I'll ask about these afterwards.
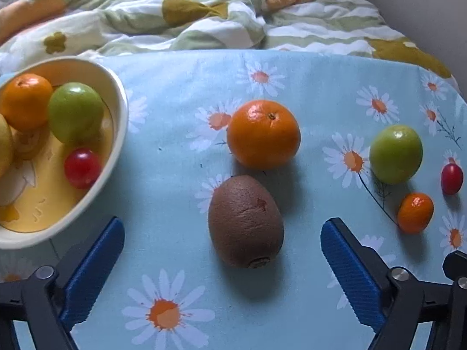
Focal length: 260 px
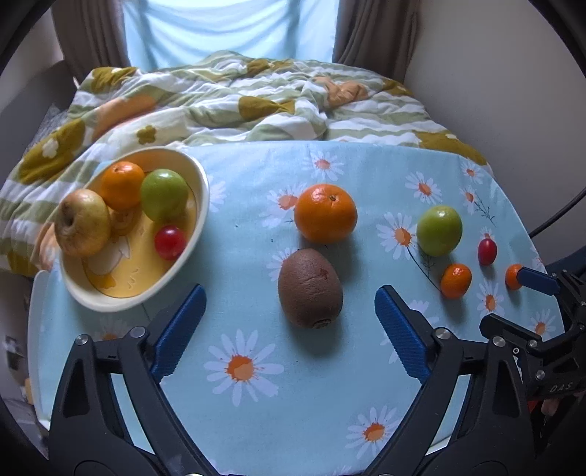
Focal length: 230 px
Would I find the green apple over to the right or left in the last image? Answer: Left
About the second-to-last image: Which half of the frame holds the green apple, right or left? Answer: Left
